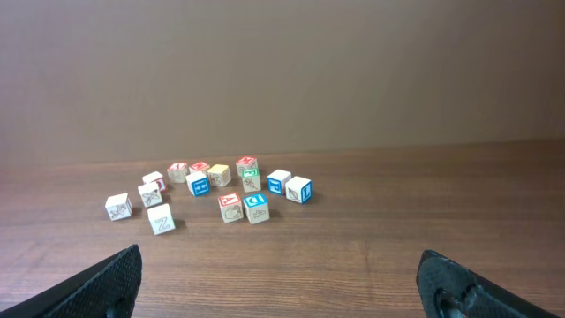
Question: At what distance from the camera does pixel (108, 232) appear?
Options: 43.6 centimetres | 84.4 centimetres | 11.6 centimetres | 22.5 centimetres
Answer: 43.6 centimetres

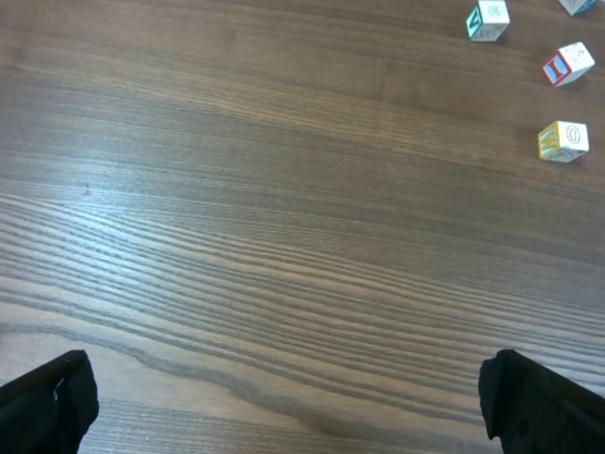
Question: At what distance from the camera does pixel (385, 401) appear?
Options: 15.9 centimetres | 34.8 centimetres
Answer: 34.8 centimetres

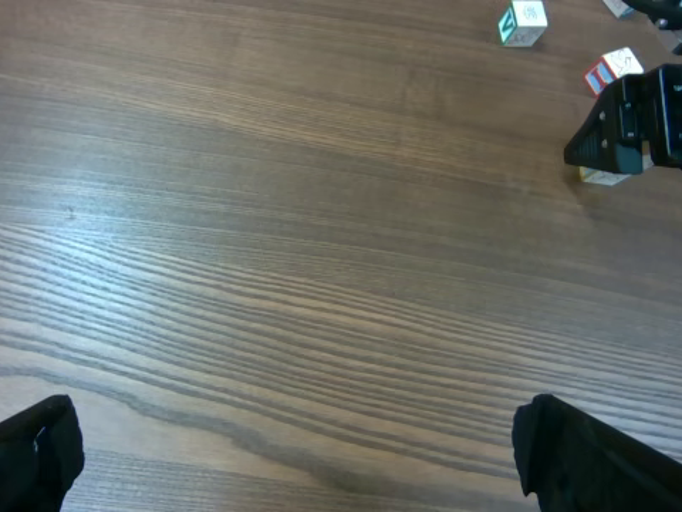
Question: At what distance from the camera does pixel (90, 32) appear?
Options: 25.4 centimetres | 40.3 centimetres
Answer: 40.3 centimetres

